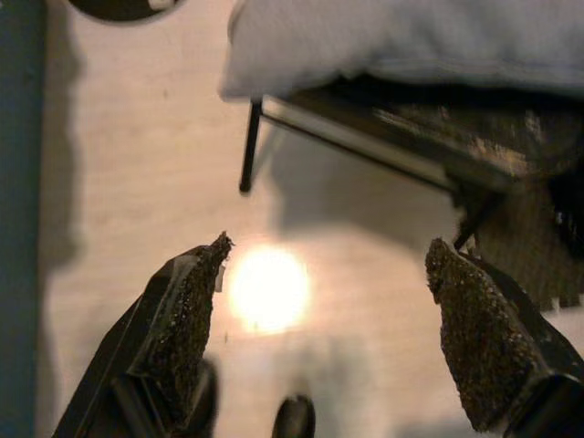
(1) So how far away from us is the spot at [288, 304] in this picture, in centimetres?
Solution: about 74.9 cm
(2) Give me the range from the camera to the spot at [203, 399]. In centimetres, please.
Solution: about 69.7 cm
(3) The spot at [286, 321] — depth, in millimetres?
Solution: about 733 mm
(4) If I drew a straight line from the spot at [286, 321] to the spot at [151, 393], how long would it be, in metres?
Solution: about 0.691 m
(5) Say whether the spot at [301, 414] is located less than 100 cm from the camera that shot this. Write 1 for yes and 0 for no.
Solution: 1
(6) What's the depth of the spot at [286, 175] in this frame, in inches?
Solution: about 33.8 in
